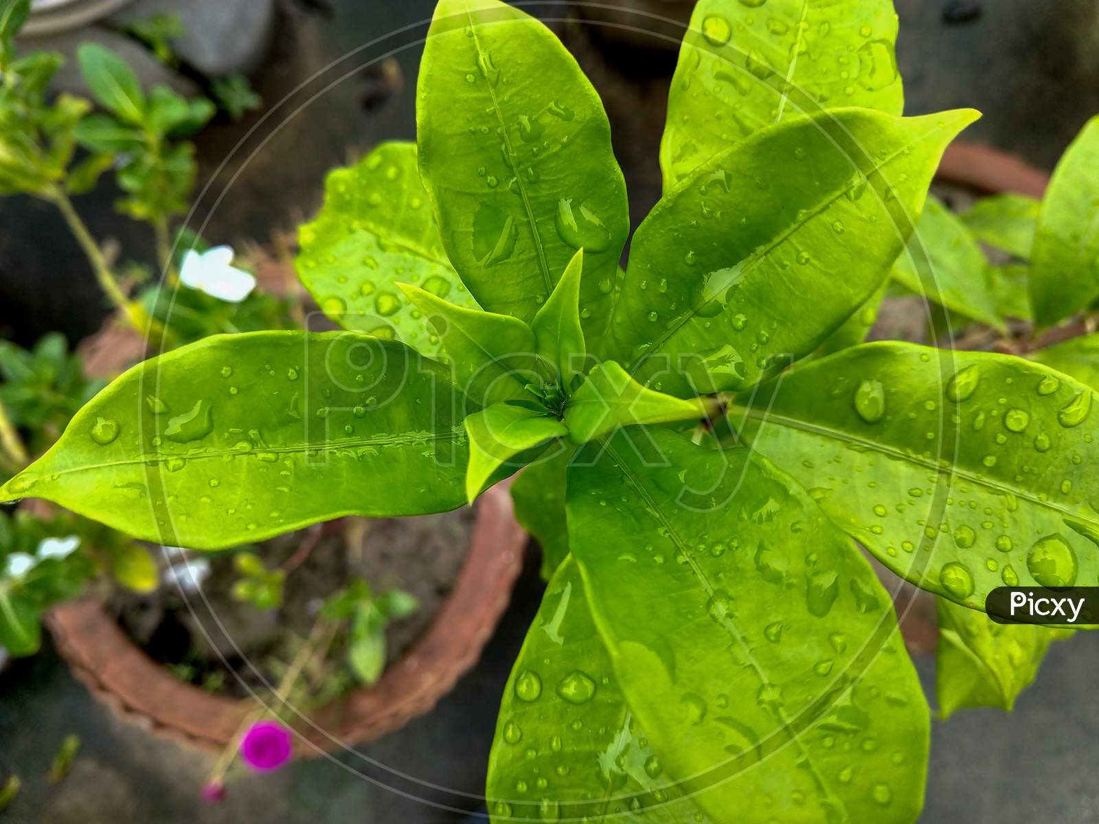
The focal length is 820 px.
distance camera to the white flower at (216, 275): 366 mm
distance camera to the green leaf at (772, 247): 234 mm
distance camera to the green stem at (104, 268): 450 mm
distance camera to the surface at (754, 648): 218 mm
distance camera to the leaf midrib at (725, 624): 219 mm
distance camera to the terracotta pot at (349, 712): 462 mm
farther of the surface at (450, 446) and the surface at (194, 64): the surface at (194, 64)
